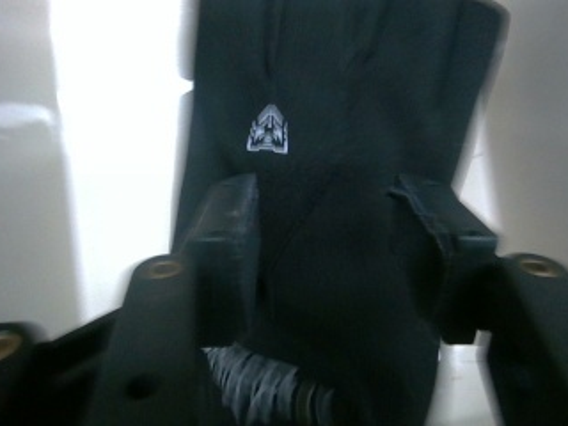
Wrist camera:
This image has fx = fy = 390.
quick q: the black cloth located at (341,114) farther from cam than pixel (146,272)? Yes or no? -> yes
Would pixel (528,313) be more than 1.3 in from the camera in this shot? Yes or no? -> yes
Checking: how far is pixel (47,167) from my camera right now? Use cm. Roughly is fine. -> 15
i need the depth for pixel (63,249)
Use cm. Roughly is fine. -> 15
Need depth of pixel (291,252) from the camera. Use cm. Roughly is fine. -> 13
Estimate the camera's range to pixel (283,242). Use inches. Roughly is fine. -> 5
